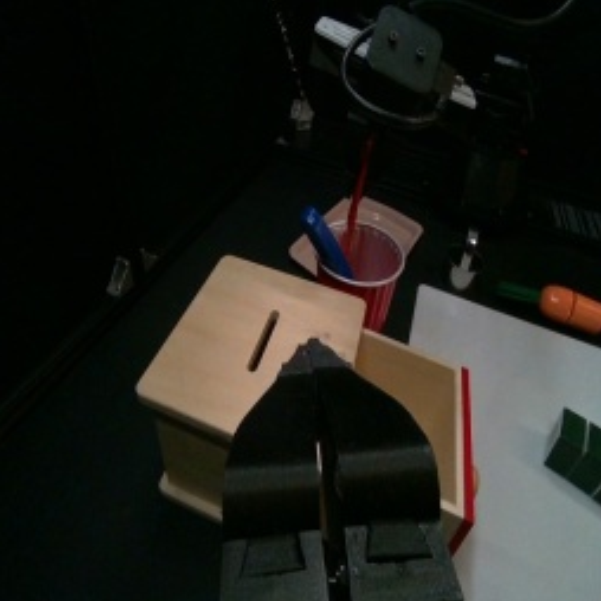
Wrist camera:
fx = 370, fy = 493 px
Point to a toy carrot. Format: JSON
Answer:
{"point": [566, 304]}
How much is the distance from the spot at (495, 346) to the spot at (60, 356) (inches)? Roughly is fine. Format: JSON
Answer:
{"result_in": 21}
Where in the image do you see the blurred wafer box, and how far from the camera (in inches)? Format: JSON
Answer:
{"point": null, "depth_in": null}
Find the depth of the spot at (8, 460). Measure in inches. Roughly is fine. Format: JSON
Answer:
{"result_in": 13}
